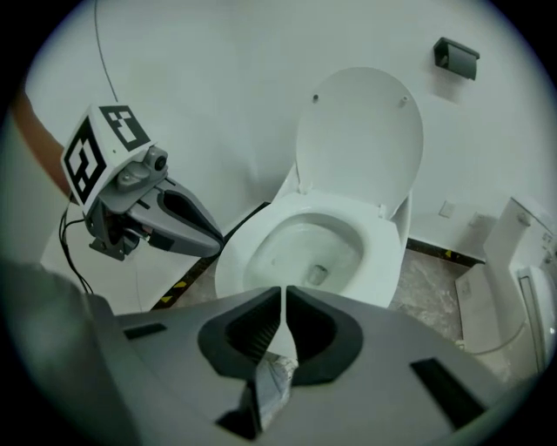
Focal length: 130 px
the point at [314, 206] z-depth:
0.385 metres.
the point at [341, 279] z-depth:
0.409 metres.
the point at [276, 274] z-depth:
0.391 metres.
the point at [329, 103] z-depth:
0.299 metres.
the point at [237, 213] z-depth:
0.938 metres.
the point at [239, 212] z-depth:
0.957 metres.
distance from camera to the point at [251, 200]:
1.036 metres.
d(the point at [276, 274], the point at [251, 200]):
0.763 metres.
